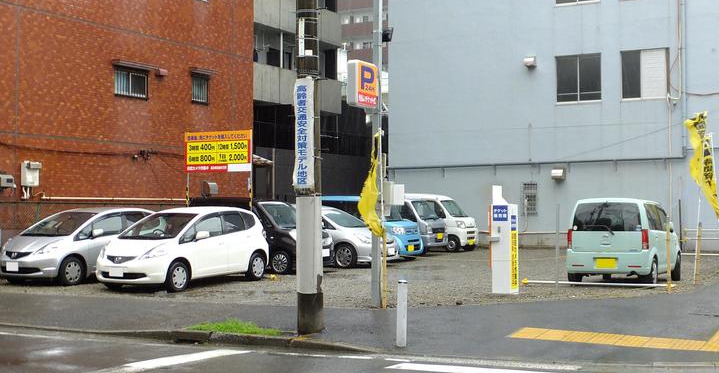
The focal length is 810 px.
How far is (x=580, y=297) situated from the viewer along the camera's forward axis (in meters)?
14.3

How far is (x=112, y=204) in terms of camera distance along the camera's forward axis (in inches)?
901

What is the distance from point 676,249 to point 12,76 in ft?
53.0

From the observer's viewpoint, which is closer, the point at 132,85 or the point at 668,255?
the point at 668,255

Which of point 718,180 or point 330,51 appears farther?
point 330,51

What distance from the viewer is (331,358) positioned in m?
9.49

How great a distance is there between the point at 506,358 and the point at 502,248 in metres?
5.31

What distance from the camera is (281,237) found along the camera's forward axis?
758 inches

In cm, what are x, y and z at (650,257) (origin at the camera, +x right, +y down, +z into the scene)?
(562, 137, 1553)

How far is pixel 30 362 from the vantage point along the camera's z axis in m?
9.08

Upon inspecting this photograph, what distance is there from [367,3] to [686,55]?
144 ft

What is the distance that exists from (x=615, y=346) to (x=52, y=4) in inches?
678

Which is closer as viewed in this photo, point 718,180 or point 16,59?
point 16,59

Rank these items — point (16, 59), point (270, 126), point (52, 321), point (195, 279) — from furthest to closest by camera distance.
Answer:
point (270, 126) > point (16, 59) > point (195, 279) > point (52, 321)

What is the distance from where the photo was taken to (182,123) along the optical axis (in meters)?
25.3

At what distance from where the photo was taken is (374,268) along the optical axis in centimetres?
1298

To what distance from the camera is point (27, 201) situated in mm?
20373

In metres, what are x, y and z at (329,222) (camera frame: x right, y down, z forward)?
(-0.78, 0.94, 21.09)

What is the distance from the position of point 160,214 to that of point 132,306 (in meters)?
3.47

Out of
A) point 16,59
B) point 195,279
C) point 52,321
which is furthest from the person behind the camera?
point 16,59

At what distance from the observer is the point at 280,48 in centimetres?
3500

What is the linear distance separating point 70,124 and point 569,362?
1645cm

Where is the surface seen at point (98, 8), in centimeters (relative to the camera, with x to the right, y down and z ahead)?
(-725, -494, 2247)
